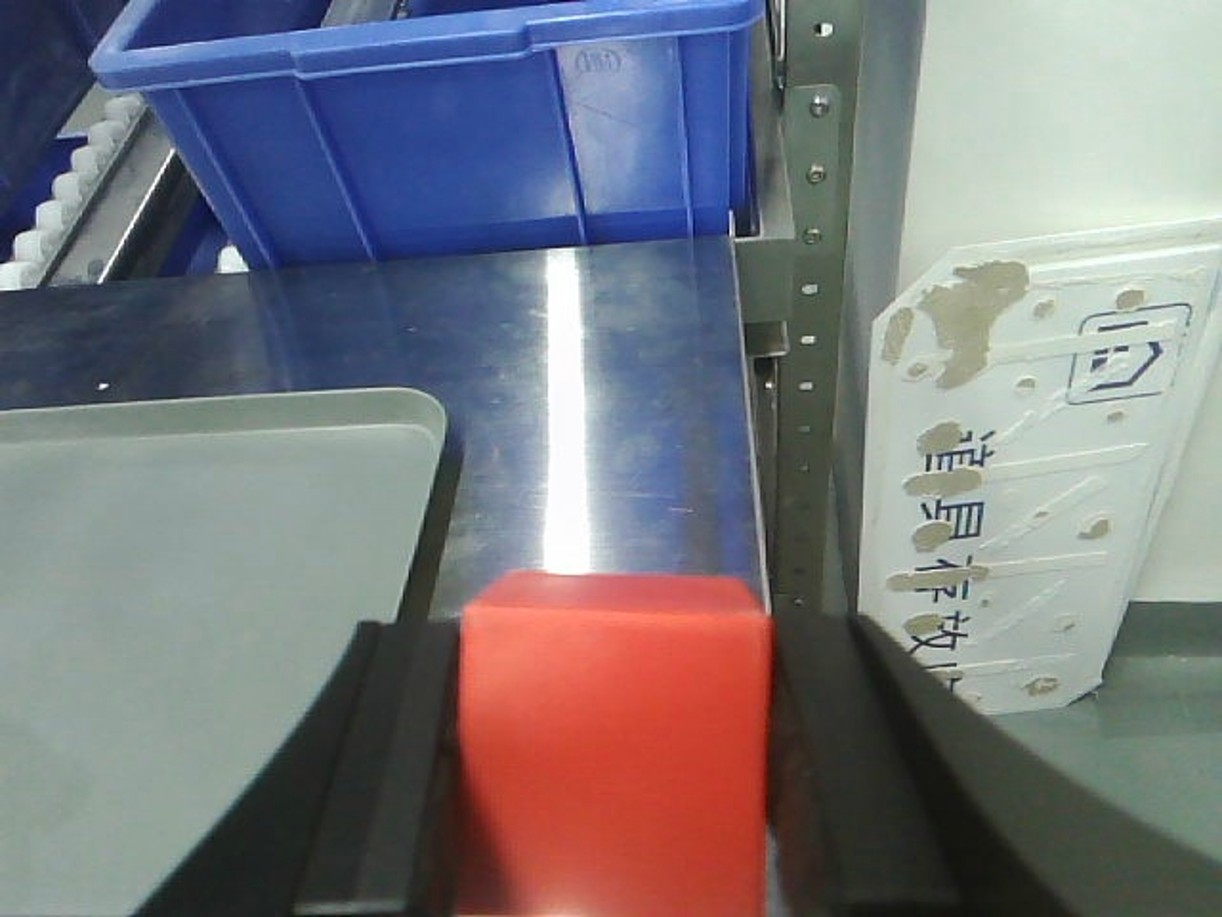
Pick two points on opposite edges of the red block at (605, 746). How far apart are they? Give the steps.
Real span ≈ 3.1 cm
Edges: (460, 743), (765, 750)
Span in the image = √((765 - 460)² + (750 - 743)²) = 305 px
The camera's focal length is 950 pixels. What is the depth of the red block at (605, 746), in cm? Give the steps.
Depth = focal length · real span / span in the image = 950 · 3.1 / 305 = 9.7 cm
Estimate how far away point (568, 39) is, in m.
0.481
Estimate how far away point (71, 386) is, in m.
0.525
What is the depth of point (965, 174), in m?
0.798
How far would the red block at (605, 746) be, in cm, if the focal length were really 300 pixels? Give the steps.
Depth = focal length · real span / span in the image = 300 · 3.1 / 305 = 3.0 cm
